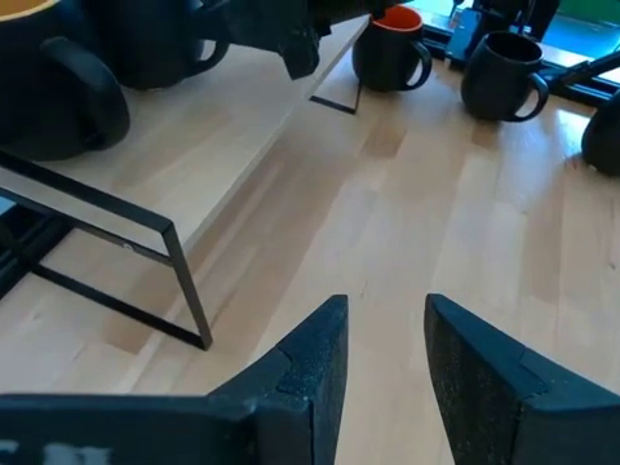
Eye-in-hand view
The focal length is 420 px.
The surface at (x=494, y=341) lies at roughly 74 mm from the camera.
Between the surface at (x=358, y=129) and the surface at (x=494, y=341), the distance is 554 mm.
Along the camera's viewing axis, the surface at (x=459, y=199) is 530 mm out.
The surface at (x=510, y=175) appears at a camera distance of 564 mm.
